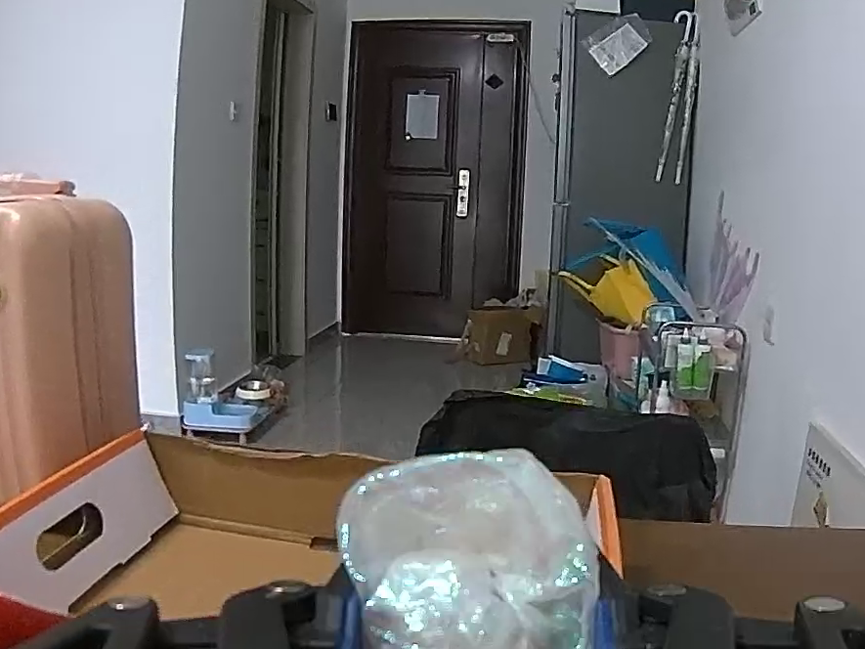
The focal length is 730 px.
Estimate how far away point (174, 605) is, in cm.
39.7
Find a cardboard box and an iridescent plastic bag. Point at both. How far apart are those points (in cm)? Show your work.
Cardboard box: pixel (184, 524), depth ≈ 49.3 cm
Iridescent plastic bag: pixel (472, 559), depth ≈ 11.0 cm
Offset in the image plane ≈ 22.6 cm
Depth offset = 49.3 - 11.0 = 38.3 cm
Straight-line distance = √(offset in the image plane² + depth offset²) = √(22.6² + 38.3²) = 44.5 cm
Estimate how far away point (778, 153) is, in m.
1.667
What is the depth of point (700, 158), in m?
2.645
